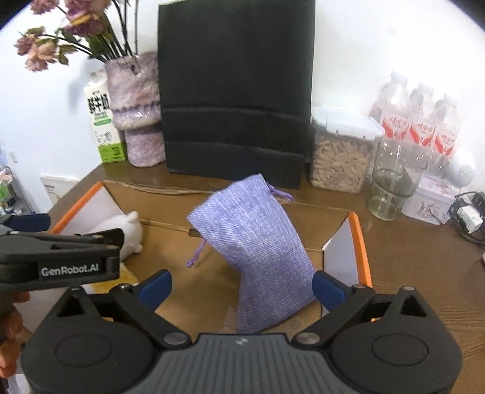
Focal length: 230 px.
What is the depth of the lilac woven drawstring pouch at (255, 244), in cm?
22.0
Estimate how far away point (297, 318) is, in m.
0.206
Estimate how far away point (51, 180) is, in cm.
79.9
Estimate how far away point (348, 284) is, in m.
0.180
